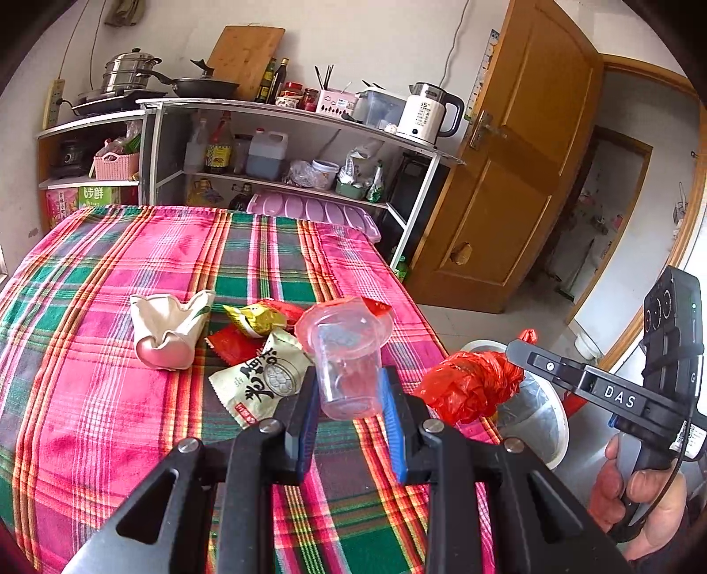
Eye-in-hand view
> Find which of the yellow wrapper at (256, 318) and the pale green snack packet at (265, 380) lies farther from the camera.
My answer is the yellow wrapper.
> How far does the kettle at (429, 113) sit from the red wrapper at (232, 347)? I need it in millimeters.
Around 930 millimeters.
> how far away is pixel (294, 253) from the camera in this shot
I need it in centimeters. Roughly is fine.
Its depth is about 37 centimeters.
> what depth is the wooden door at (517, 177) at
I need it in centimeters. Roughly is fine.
It's 98 centimeters away.
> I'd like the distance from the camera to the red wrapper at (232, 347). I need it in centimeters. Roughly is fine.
It's about 21 centimeters away.
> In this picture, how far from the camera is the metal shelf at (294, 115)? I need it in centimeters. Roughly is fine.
Close to 72 centimeters.
